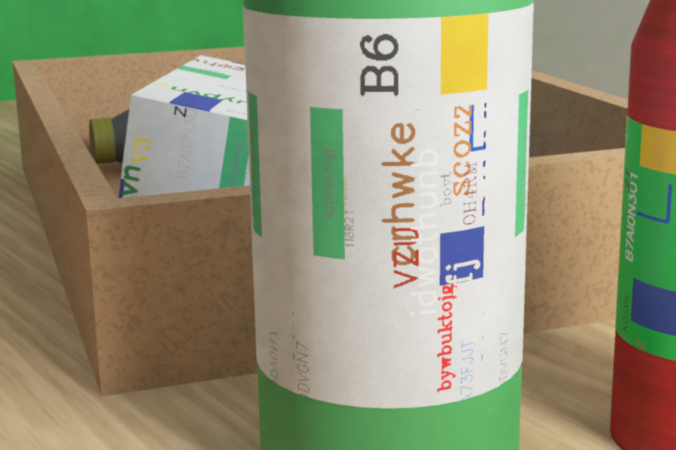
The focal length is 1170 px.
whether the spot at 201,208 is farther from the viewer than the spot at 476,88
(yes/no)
Yes.

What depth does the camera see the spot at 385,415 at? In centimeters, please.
Around 35 cm.

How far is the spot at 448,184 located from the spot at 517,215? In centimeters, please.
3 cm or so.

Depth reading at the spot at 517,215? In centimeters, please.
Roughly 35 cm.

